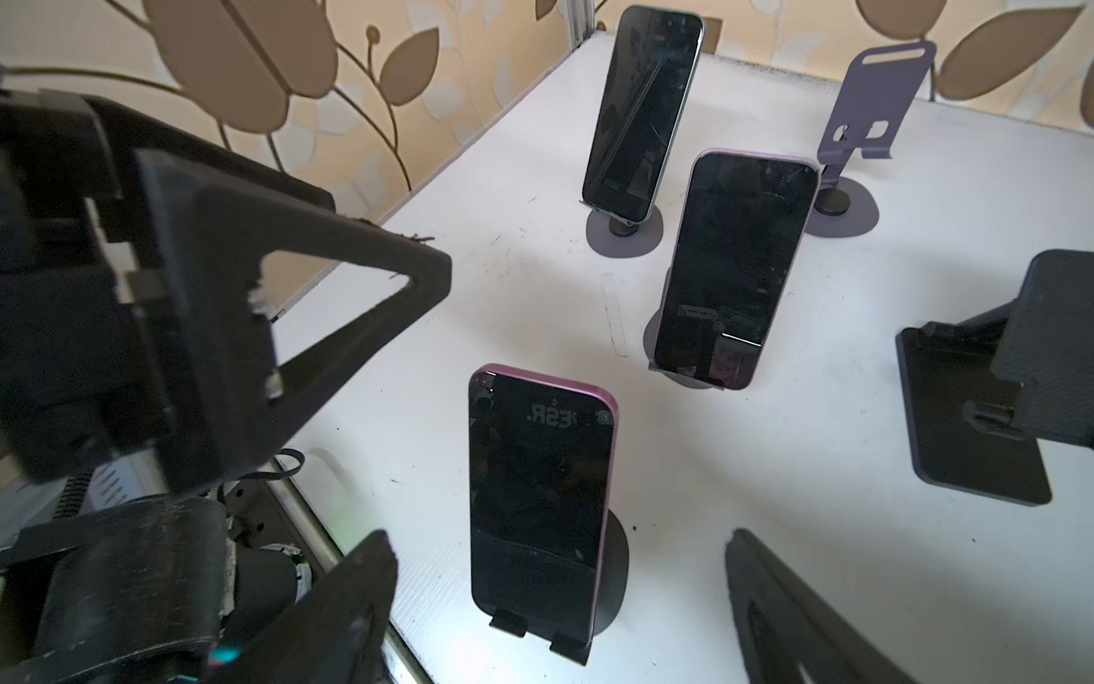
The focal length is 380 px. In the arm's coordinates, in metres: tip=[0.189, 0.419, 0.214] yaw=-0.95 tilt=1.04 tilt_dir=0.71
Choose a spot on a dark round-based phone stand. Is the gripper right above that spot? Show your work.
Dark round-based phone stand: pixel (616, 569)
Where the gripper would land: (593, 570)
Offset right in the picture ≈ 0.009 m
Offset up in the picture ≈ 0.004 m
Picture right, in the arm's axes = (cos(yaw), sin(yaw)) = (cos(-0.95), sin(-0.95)) = (0.582, -0.813)
Picture up, in the arm's axes = (-sin(yaw), cos(yaw)) = (0.813, 0.582)
Move = offset right * picture right + offset up * picture up = 0.009 * (0.582, -0.813) + 0.004 * (0.813, 0.582) = (0.008, -0.005) m
Target = tip + move = (0.189, 0.419) + (0.008, -0.005) = (0.197, 0.414) m
Length of the move = sqrt(0.008^2 + (-0.005)^2) = 0.009 m
Lined up (within 0.02 m)? 0.009 < 0.02, so yes
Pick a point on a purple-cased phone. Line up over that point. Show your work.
Purple-cased phone: pixel (539, 503)
Where the gripper would land: (593, 570)
Offset right in the picture ≈ -0.023 m
Offset up in the picture ≈ 0.026 m
Picture right, in the arm's axes = (cos(yaw), sin(yaw)) = (cos(-0.95), sin(-0.95)) = (0.582, -0.813)
Picture up, in the arm's axes = (-sin(yaw), cos(yaw)) = (0.813, 0.582)
Move = offset right * picture right + offset up * picture up = -0.023 * (0.582, -0.813) + 0.026 * (0.813, 0.582) = (0.008, 0.034) m
Target = tip + move = (0.189, 0.419) + (0.008, 0.034) = (0.197, 0.453) m
Length of the move = sqrt(0.008^2 + 0.034^2) = 0.035 m
Lined up to begin with (within 0.02 m)? 0.035 >= 0.02, so no
